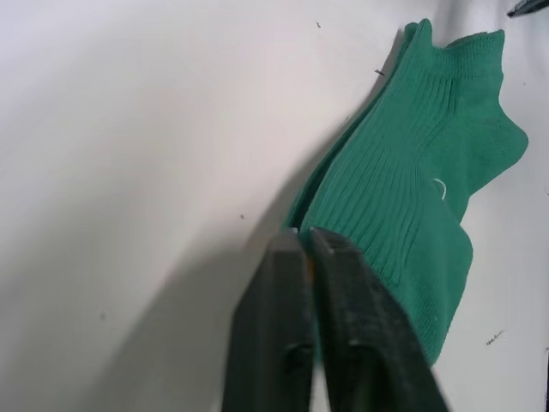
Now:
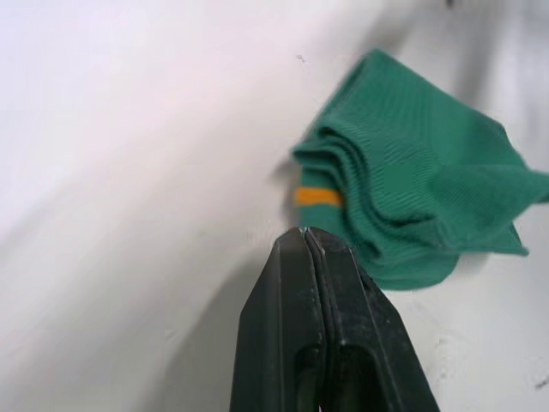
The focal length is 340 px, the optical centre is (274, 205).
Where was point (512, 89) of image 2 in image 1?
hidden
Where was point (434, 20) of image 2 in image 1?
out of view
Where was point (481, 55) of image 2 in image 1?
hidden
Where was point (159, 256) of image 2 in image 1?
[193, 249]
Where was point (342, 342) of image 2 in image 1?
on the gripper
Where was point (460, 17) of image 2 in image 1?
out of view
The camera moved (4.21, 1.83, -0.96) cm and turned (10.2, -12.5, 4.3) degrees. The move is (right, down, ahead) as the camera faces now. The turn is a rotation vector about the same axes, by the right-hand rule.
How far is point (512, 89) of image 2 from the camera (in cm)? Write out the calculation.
In image 1: hidden, so can't triangulate
Depth by eye ≈ 23.8 cm
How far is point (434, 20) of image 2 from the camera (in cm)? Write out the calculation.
In image 1: out of view, so can't triangulate
Depth by eye ≈ 26.4 cm
